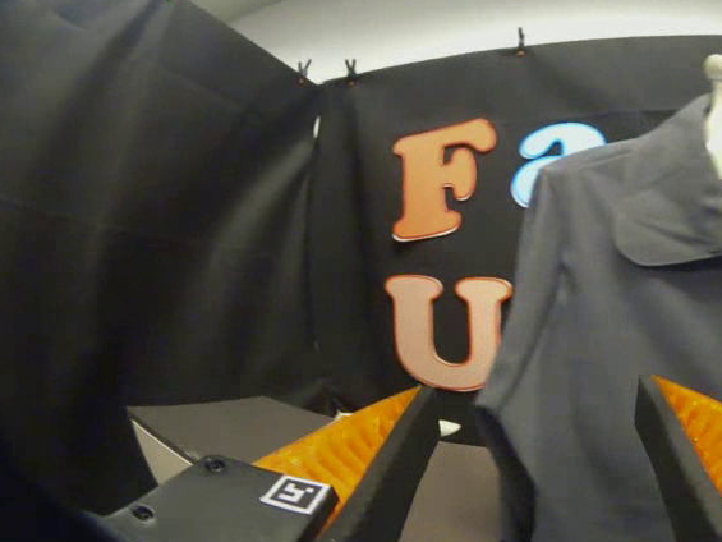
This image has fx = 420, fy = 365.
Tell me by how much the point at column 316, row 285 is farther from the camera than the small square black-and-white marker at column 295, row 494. 119 centimeters.
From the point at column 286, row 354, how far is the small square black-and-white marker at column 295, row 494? 117 centimeters.
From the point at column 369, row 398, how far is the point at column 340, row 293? 36 centimeters.
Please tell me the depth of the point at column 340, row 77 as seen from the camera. 134 centimeters.
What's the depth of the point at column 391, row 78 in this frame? 122 centimeters.
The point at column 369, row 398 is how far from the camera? 119 centimeters.
